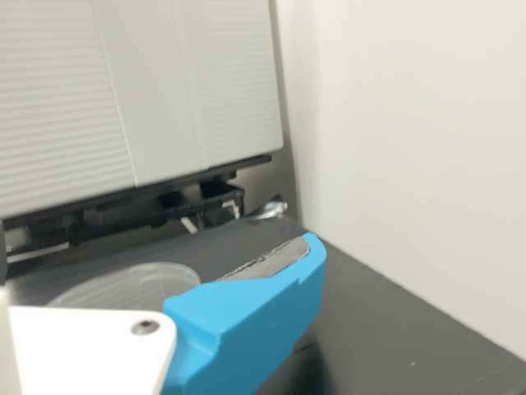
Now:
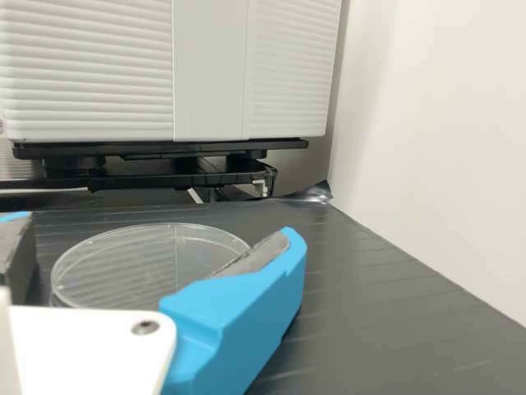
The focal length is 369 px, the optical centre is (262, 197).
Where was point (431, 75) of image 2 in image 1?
[356, 75]
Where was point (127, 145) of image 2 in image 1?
[95, 197]
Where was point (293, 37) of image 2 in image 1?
[228, 67]
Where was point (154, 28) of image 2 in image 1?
[95, 89]
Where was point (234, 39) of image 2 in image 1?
[172, 81]
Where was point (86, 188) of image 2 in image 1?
[68, 244]
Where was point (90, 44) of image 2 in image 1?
[39, 117]
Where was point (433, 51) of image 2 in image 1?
[352, 53]
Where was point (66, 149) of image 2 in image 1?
[40, 213]
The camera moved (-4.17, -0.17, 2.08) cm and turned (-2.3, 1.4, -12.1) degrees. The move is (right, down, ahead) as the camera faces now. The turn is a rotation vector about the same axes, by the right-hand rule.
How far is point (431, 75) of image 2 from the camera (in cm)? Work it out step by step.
In image 1: (356, 75)
Lens distortion: small
Without the rotation = (356, 75) rotated by (2.3, -1.4, 12.1) degrees = (373, 81)
Parallax in x = 373 - 431 = -58 px
Pixels from centre = 373 - 262 = 111 px
Depth = (focal length * move right - pixels from centre * move ahead) / parallax = (369 * (-4.17) - 111 * 2.08) / (-58) = (-1538.73 - 230.88) / (-58) = -1769.61 / (-58) = 30.5 cm
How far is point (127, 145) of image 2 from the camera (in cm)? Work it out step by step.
In image 1: (95, 197)
Lens distortion: small
Without the rotation = (95, 197) rotated by (2.3, -1.4, 12.1) degrees = (89, 146)
Parallax in x = 89 - 127 = -38 px
Pixels from centre = 89 - 262 = -173 px
Depth = (focal length * move right - pixels from centre * move ahead) / parallax = (369 * (-4.17) - (-173) * 2.08) / (-38) = (-1538.73 - (-359.84)) / (-38) = -1178.89 / (-38) = 31.0 cm
